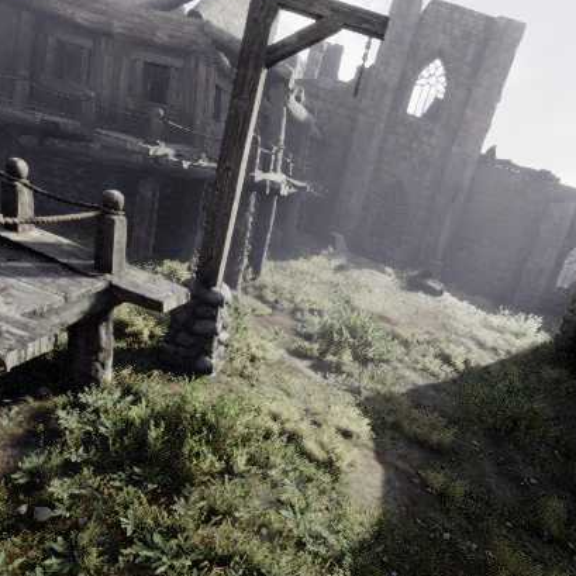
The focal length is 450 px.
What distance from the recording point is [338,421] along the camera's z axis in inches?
226

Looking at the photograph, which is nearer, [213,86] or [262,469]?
[262,469]

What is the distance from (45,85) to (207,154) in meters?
4.50

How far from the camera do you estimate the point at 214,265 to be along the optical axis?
5.79m

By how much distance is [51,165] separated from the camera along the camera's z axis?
1307 cm

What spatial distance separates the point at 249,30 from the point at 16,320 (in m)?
3.88

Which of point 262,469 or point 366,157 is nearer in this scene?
point 262,469

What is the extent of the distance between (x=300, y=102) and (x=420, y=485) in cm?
1157

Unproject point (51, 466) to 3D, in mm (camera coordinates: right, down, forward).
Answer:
(-1844, 1421, 3659)

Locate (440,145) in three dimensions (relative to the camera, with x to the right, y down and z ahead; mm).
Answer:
(7399, -6789, 21512)

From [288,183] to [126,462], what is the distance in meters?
9.56

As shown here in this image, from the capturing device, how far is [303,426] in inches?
203

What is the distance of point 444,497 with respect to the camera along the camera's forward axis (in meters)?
5.19

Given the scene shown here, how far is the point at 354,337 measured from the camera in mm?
9844

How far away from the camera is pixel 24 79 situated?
1056 centimetres

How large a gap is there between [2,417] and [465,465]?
5908 mm

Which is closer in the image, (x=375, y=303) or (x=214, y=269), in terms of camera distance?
(x=214, y=269)

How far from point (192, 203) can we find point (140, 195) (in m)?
2.18

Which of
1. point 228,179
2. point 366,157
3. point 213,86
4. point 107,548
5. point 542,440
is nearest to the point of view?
point 107,548

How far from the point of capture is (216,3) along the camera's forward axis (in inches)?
489

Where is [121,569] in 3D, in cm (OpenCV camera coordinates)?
(-109, 189, 301)

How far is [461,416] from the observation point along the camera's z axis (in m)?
8.05

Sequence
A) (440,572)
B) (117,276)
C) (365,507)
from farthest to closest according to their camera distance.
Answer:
(117,276), (365,507), (440,572)
